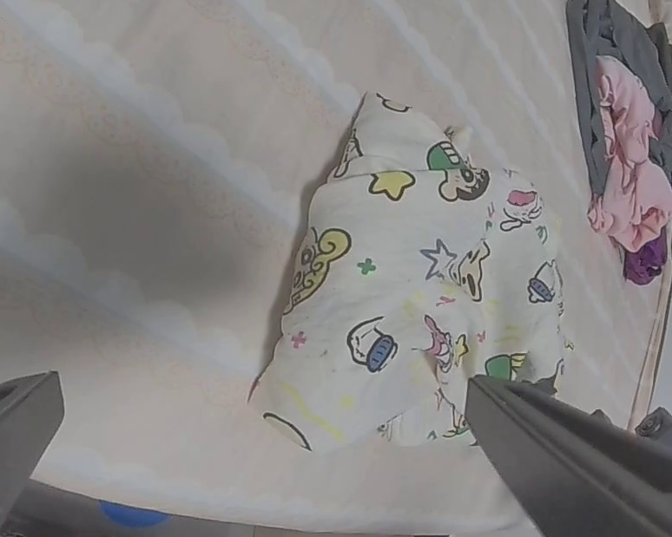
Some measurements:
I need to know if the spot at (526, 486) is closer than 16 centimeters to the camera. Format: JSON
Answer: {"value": true}
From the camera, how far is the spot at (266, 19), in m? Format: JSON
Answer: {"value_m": 0.204}
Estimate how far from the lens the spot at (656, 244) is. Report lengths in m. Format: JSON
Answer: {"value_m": 0.683}
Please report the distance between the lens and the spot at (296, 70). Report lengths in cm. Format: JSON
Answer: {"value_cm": 22.2}
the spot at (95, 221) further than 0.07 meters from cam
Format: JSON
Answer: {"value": true}
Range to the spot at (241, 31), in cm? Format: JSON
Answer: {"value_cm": 19.6}
